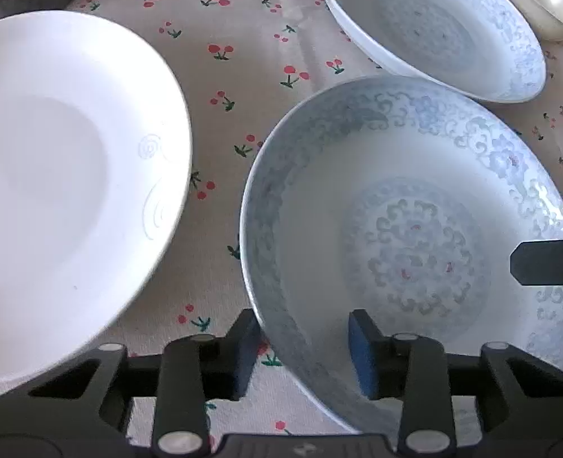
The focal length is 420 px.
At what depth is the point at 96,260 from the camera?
157 mm

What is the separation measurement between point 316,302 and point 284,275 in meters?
0.017

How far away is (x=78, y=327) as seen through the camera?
0.135m

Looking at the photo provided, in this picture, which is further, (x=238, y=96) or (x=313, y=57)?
(x=313, y=57)

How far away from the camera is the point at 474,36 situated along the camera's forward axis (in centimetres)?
27.3

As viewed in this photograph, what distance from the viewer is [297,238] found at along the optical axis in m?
0.177

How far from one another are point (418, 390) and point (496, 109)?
0.245 m

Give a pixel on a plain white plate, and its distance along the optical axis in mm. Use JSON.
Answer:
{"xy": [19, 189], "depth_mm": 164}

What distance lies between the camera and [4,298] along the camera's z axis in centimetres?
14.6

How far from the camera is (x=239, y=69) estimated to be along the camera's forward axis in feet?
0.703

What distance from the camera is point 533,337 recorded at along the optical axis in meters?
0.171

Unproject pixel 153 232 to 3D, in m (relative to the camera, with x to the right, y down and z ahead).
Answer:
(-0.047, 0.001, 0.150)

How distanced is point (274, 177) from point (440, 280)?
0.092m

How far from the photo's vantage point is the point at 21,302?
146 mm

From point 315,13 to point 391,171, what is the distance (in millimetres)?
122

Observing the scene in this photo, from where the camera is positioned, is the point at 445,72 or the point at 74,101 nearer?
the point at 74,101

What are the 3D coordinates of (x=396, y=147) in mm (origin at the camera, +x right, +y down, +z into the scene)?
(58, -42, 205)

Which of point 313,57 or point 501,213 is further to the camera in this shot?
point 313,57
